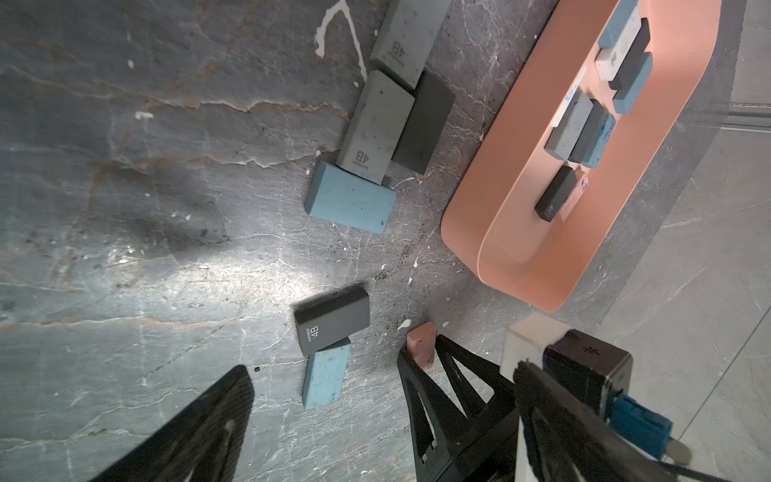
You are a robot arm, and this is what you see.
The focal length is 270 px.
The blue eraser at pixel <346, 199> and the pink eraser at pixel <421, 338> differ in distance from the gripper's fingertips, and the farther object is the pink eraser.
In image terms, the vertical direction the dark grey eraser at pixel <435, 97> must move to reach the pink eraser at pixel <421, 338> is down.
Pushing the pink eraser at pixel <421, 338> to the dark grey eraser at pixel <435, 97> moves it, in depth from the camera, closer
to line up with the gripper, the dark grey eraser at pixel <435, 97> should go in the frame to the left.
